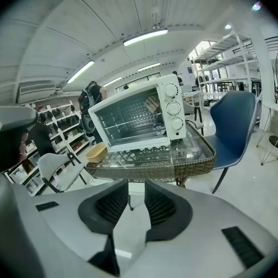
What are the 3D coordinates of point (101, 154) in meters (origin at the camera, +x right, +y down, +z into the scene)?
(-0.210, 0.086, 0.426)

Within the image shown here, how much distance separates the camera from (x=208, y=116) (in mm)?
2120

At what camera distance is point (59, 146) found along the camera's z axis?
1.94 metres

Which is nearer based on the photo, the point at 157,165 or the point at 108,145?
the point at 157,165

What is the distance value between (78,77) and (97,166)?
4091 mm

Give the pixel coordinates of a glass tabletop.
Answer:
(199, 158)

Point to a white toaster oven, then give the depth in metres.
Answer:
(140, 116), 0.584 metres

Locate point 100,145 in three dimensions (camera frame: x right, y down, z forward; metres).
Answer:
(-0.273, 0.044, 0.542)

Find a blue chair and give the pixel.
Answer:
[235, 122]

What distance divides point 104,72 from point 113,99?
14.422ft

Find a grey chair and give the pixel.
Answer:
(61, 169)

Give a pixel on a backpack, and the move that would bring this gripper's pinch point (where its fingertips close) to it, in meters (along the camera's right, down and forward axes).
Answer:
(92, 100), offset (-0.888, -0.793, 1.253)

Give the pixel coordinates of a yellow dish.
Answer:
(97, 152)

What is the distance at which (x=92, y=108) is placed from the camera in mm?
361

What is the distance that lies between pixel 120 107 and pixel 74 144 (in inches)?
125.51

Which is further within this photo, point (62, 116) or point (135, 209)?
point (62, 116)

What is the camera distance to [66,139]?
221.0 cm

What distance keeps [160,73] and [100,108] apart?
5.37 meters

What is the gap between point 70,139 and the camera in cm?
237.1

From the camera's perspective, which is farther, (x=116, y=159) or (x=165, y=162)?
(x=116, y=159)

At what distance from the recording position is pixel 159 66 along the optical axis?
12.331ft

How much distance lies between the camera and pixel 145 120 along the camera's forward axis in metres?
0.59

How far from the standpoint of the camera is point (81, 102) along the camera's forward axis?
132.6cm
